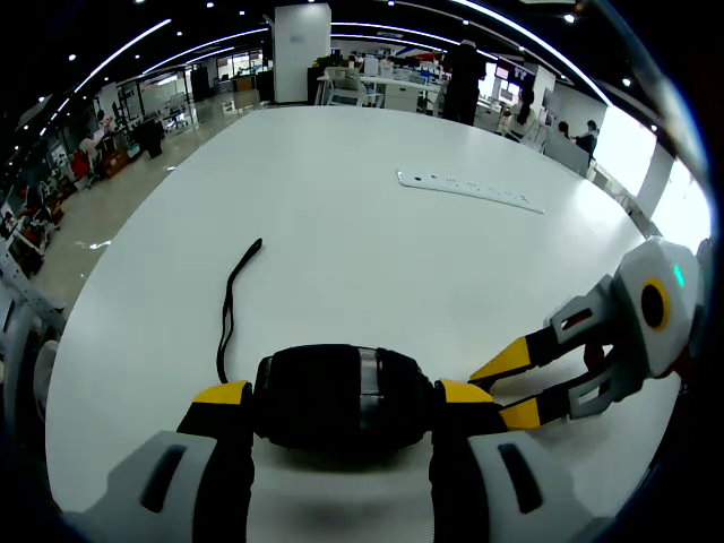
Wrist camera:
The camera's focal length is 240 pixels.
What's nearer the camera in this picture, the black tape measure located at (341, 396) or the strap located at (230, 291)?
The black tape measure.
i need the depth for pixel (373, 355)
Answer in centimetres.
About 8 centimetres.
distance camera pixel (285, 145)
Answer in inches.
About 16 inches.
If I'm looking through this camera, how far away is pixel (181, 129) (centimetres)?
About 306 centimetres.
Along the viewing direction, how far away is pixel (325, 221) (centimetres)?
About 26 centimetres.
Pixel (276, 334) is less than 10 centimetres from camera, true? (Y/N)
N.
